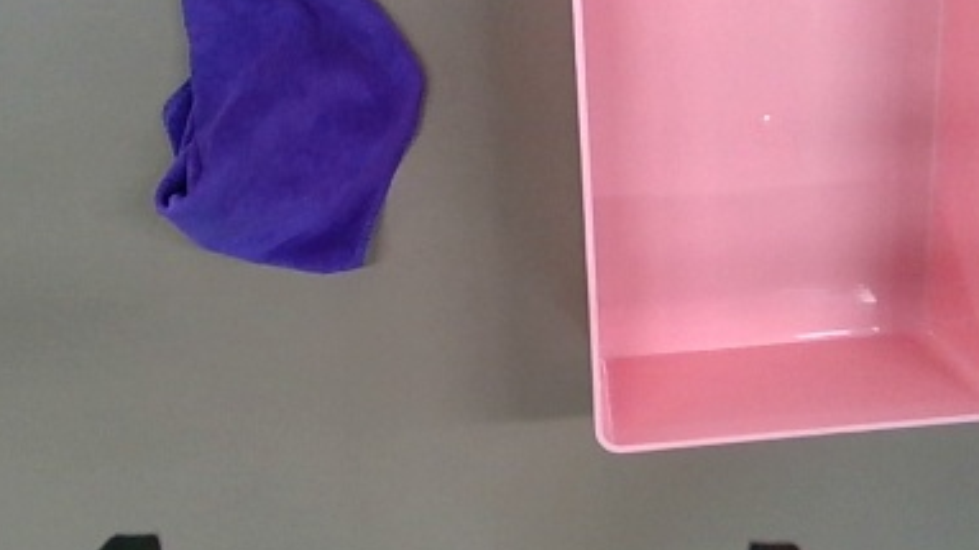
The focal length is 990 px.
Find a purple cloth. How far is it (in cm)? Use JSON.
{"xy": [295, 118], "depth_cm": 56.9}
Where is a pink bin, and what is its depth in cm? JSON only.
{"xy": [811, 16], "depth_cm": 58.4}
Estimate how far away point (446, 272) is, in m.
0.62
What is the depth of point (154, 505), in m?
0.66
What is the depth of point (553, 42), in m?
0.58
